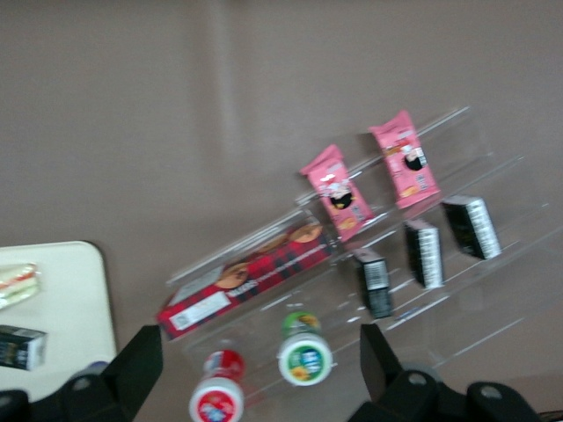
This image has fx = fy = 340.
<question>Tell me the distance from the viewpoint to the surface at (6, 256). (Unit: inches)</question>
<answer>20.3in</answer>
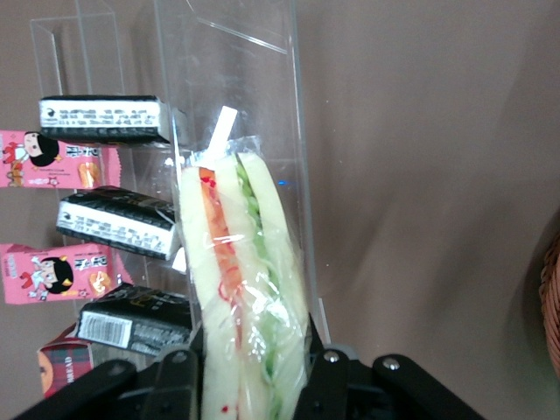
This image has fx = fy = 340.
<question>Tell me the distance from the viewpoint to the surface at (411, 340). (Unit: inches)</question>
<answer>14.3in</answer>
